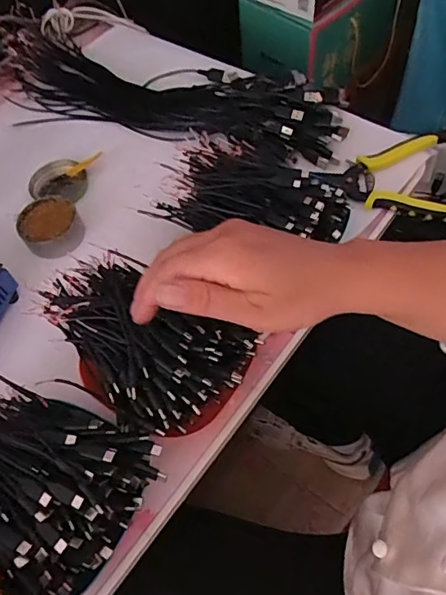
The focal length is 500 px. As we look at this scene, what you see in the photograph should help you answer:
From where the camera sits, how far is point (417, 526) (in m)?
0.304

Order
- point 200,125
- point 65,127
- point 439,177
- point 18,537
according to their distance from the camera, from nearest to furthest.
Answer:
1. point 18,537
2. point 200,125
3. point 65,127
4. point 439,177

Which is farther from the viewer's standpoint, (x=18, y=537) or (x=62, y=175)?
(x=62, y=175)

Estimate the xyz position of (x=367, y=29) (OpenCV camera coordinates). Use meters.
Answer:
(0.247, -0.457, 0.868)

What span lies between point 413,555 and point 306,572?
242mm

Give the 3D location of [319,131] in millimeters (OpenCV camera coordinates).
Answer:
(107, -184, 561)

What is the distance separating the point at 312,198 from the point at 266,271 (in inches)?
6.82

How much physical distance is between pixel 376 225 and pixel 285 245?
261 mm

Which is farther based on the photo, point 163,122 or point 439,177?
point 439,177

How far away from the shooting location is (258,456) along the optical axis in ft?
2.978

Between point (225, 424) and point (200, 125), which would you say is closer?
point (225, 424)

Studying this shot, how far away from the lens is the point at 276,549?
509 mm

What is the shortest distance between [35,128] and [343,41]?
21.78 inches

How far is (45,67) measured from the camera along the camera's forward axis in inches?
26.74

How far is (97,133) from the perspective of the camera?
25.14 inches

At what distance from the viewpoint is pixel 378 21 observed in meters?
0.857

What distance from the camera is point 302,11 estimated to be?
2.602 ft

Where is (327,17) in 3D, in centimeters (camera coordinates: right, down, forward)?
(16.8, -44.8, 81.5)

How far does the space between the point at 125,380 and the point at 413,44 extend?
73.8cm

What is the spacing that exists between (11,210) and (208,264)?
38.6 centimetres

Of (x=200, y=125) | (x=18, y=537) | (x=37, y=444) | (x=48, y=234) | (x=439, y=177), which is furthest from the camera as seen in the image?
(x=439, y=177)

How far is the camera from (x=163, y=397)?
1.229ft

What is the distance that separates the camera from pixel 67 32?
0.726 m
